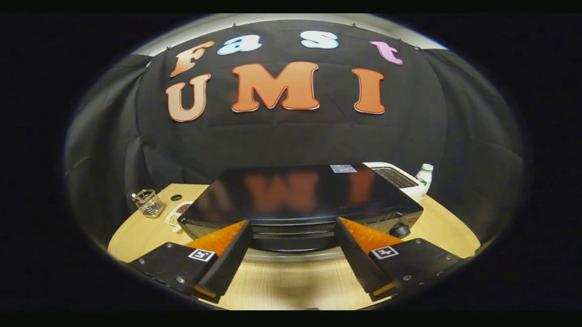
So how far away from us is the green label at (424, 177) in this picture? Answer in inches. Its depth is about 13.2 in.
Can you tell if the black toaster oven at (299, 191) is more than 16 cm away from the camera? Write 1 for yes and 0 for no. 1
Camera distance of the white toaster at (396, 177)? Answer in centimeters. The white toaster at (396, 177) sits about 35.9 cm away.
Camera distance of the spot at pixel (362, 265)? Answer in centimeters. The spot at pixel (362, 265) sits about 7.3 cm away.
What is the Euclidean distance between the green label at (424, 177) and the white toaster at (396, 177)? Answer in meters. Somewhere around 0.104 m.
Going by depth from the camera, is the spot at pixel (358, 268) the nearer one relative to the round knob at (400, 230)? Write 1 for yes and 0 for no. 1
